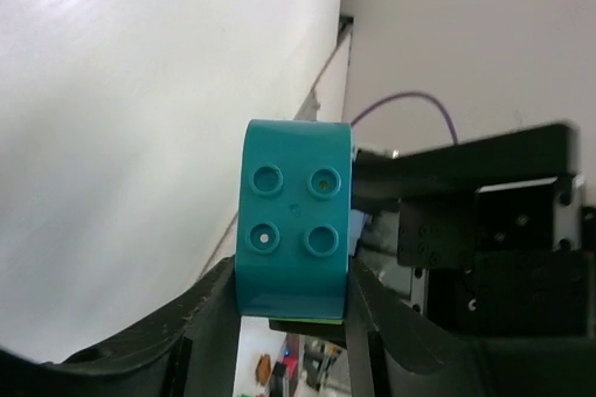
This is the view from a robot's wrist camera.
physical length of the blue-and-lime lego (cm) = 5.9
camera-to-blue-and-lime lego distance (cm) = 13.3
the blue-and-lime lego - width (cm) = 3.1
